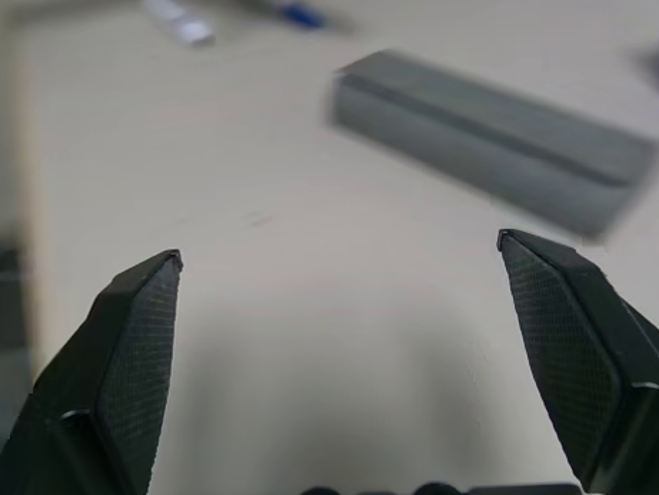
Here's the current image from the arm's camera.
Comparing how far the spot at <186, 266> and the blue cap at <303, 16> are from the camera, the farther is the blue cap at <303, 16>.
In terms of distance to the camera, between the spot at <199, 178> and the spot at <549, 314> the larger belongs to the spot at <199, 178>.
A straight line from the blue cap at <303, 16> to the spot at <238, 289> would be 29.3 cm long.
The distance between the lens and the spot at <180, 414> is 20.0 cm.
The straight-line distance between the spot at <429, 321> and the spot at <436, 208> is 7.2 cm.
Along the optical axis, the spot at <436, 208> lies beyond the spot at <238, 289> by 3.9 cm.
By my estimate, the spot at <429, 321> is 23.1 cm from the camera.
